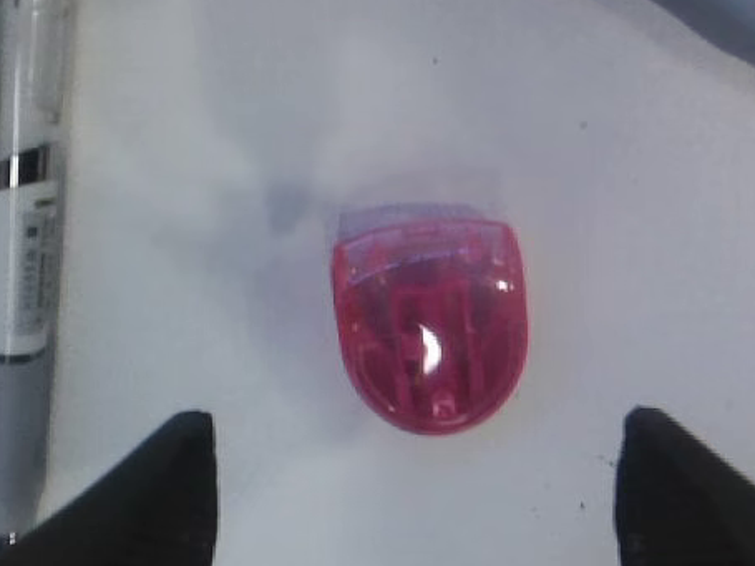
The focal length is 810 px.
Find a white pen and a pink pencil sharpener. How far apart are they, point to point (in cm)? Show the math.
White pen: at (22, 214), depth ~ 15.1 cm
Pink pencil sharpener: at (430, 317), depth ~ 15.3 cm
Gap in the image plane ~ 7.8 cm
Depth gap = 15.3 - 15.1 = 0.2 cm
Total distance = sqrt(gap in the image plane**2 + depth gap**2) = sqrt(7.8**2 + 0.2**2) = 7.8 cm
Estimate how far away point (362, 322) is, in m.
0.153
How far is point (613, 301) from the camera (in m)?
0.172
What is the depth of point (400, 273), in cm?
15.3
